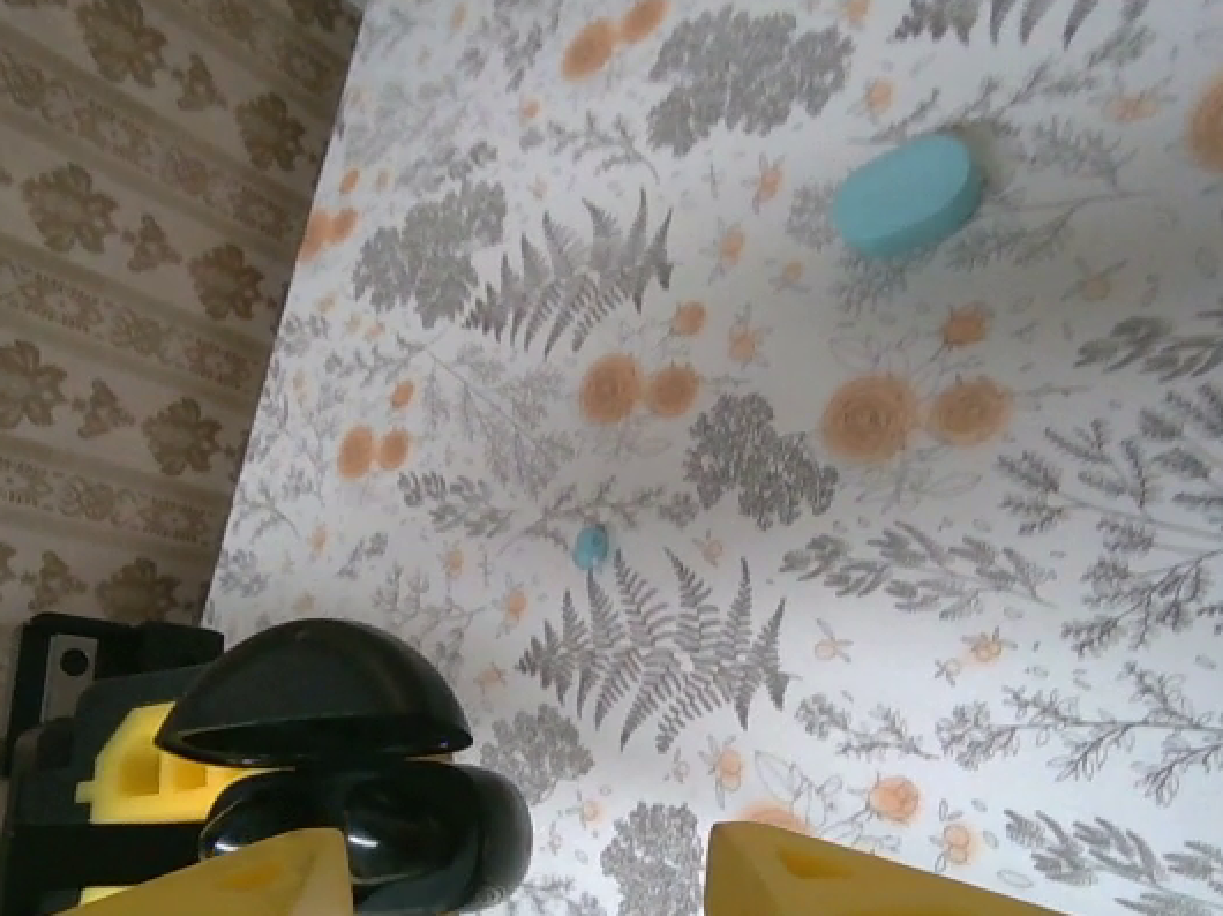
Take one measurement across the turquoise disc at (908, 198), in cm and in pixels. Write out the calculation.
Real size ≈ 4.6 cm
Edges: (884, 153), (933, 244)
Size in the image = √((933 - 884)² + (244 - 153)²) = 103 px
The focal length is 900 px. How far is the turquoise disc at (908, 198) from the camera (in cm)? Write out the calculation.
Depth = focal length · real size / size in the image = 900 · 4.6 / 103 = 40.2 cm
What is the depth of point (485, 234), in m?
0.599
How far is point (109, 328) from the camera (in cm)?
71.9
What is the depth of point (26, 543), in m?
0.693
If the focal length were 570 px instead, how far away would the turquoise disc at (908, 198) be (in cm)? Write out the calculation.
Depth = focal length · real size / size in the image = 570 · 4.6 / 103 = 25.5 cm
